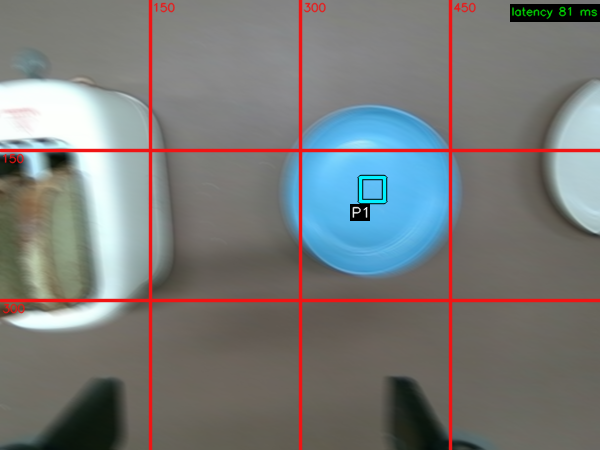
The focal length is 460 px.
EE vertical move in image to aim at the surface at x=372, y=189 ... up
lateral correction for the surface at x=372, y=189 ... right
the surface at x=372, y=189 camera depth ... 54.7 cm
